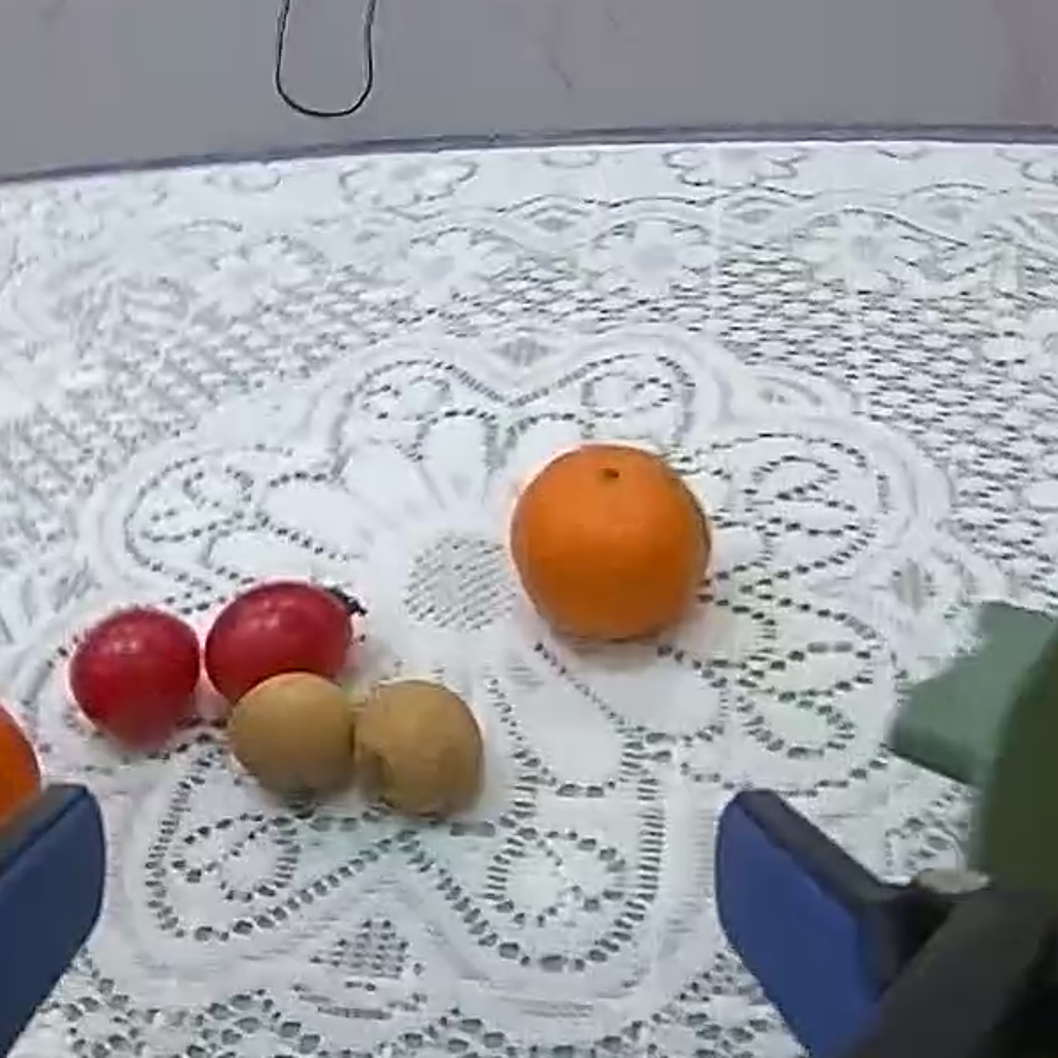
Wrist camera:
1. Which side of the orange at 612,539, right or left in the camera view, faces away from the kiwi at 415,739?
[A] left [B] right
[B]
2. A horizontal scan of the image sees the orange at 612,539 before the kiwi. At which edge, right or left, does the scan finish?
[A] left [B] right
[A]
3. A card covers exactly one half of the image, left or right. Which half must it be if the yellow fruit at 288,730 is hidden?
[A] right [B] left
[B]
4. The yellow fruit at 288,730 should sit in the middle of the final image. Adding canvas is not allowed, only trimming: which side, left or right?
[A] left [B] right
[B]
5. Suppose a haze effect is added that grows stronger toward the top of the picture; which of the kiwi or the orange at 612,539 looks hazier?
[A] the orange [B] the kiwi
[A]
